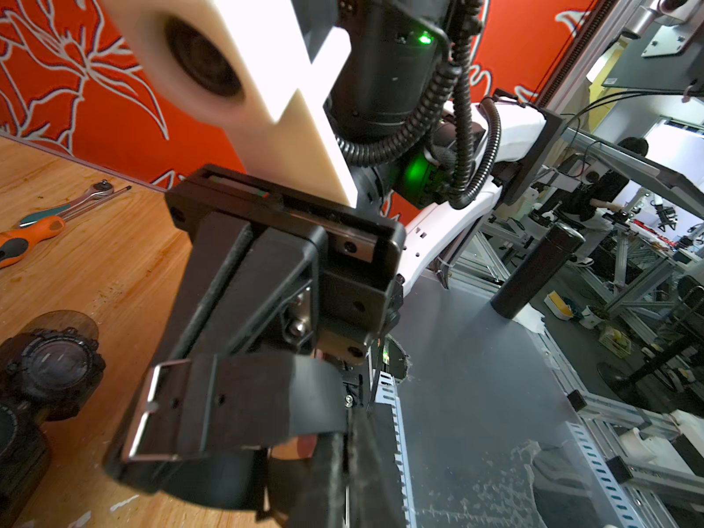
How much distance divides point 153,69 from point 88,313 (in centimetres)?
38.3

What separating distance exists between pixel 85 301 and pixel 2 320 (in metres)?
0.065

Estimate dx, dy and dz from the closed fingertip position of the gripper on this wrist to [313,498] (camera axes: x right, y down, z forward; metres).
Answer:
(-0.005, -0.003, -0.036)

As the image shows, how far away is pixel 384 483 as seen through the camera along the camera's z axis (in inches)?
2.53

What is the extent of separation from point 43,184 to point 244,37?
1.836 ft

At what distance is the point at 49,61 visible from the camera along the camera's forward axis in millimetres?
449

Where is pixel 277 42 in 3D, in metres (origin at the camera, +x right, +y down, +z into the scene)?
(-0.017, -0.047, 0.065)

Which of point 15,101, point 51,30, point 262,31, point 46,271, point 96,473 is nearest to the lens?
point 262,31

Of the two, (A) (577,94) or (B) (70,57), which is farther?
(A) (577,94)

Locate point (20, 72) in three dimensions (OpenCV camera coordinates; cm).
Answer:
(-54.3, -29.3, 45.8)

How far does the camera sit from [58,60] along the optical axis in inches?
17.68

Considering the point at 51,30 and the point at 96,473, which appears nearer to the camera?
the point at 96,473

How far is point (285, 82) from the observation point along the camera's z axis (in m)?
0.070

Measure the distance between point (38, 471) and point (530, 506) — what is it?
490 mm

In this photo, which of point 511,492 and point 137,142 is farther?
point 137,142

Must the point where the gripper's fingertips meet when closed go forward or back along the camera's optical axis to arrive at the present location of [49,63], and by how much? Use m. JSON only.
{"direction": "forward", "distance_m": 0.354}

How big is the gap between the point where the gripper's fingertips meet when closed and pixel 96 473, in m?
0.270

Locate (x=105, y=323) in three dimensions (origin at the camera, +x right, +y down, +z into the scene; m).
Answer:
(-0.284, 0.064, 0.333)

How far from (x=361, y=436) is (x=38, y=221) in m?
0.522

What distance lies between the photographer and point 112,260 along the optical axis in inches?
15.37

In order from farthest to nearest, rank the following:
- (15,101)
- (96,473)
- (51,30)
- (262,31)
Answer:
(15,101) → (51,30) → (96,473) → (262,31)

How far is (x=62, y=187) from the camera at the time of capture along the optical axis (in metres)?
0.422

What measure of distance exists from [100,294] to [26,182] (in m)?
0.219

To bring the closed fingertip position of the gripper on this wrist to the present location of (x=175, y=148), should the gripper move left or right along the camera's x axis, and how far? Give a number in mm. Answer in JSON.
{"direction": "left", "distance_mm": 321}

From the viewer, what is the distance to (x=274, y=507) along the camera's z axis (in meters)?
0.070

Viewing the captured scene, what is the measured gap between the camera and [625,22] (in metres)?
0.442

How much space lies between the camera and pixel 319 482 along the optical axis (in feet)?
0.207
